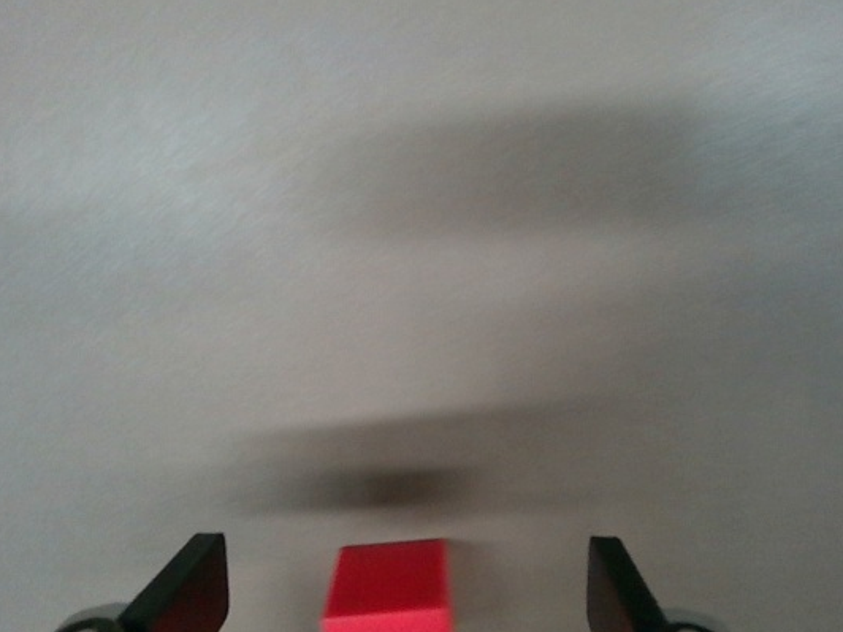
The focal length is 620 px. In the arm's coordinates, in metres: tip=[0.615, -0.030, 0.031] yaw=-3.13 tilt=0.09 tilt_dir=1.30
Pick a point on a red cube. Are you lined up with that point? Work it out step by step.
Red cube: at (392, 626)
Going straight down, the gripper lands at: (415, 516)
Error right in the image ≈ -0.004 m
Error up in the image ≈ -0.015 m
Image right, in the arm's axes = (cos(yaw), sin(yaw)) = (cos(-3.13), sin(-3.13)) = (-1.000, -0.012)
Image up, in the arm's axes = (-sin(yaw), cos(yaw)) = (0.012, -1.000)
Move = error right · image right + error up · image up = -0.004 · (-1.000, -0.012) + (-0.015) · (0.012, -1.000) = (0.004, 0.015) m
Target = tip + move = (0.615, -0.030) + (0.004, 0.015) = (0.619, -0.015) m
Length of the move = √(0.004² + 0.015²) = 0.016 m
Lined up (within 0.02 m)? 0.016 < 0.02, so yes
